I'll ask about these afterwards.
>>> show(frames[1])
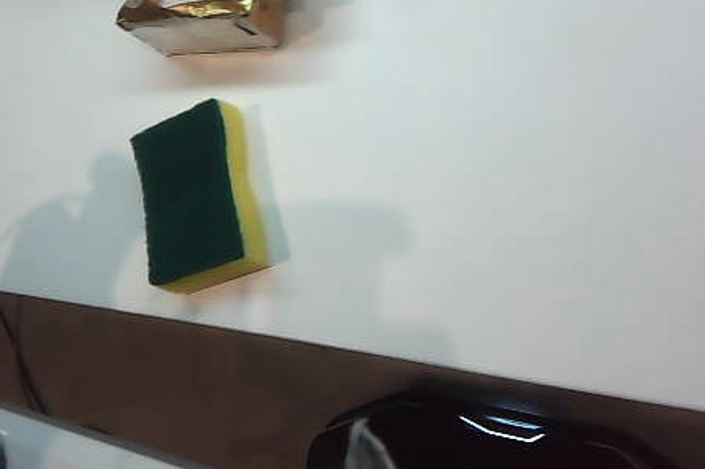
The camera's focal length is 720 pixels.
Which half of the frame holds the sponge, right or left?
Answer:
left
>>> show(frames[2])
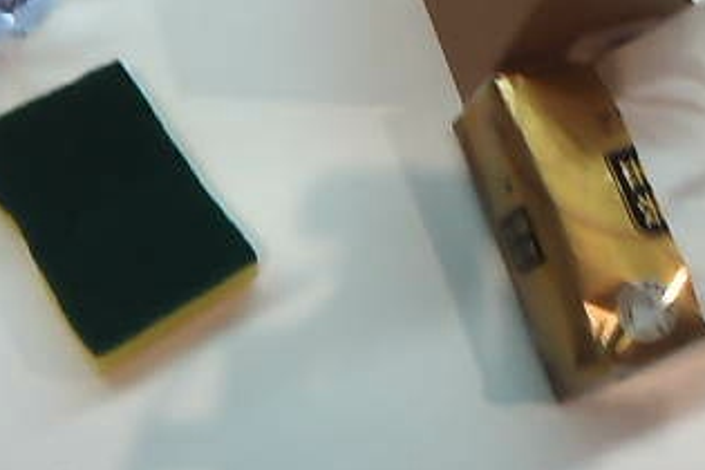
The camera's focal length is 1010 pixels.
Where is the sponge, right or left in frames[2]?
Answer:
left
